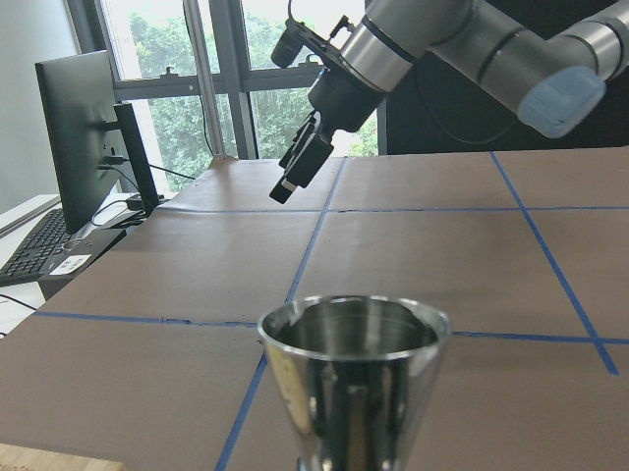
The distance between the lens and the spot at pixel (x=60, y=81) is 84 centimetres.
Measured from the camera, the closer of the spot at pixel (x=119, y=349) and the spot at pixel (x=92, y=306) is the spot at pixel (x=119, y=349).
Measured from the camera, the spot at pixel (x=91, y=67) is 101 centimetres away.
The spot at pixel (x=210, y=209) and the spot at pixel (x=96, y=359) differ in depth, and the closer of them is the spot at pixel (x=96, y=359).
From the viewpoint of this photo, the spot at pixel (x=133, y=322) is 67 centimetres away.
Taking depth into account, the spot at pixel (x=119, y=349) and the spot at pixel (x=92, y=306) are 14 centimetres apart.
